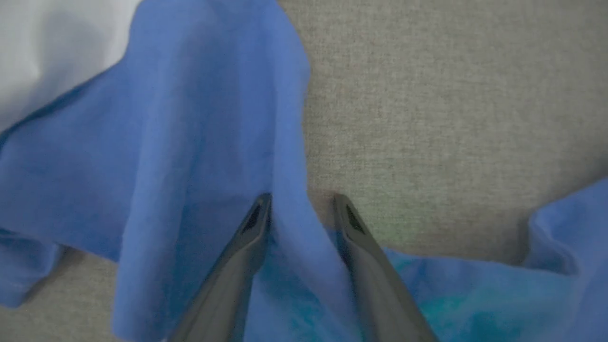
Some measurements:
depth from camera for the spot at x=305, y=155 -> 0.100 m
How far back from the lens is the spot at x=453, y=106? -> 0.106 m
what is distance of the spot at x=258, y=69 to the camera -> 0.105 m
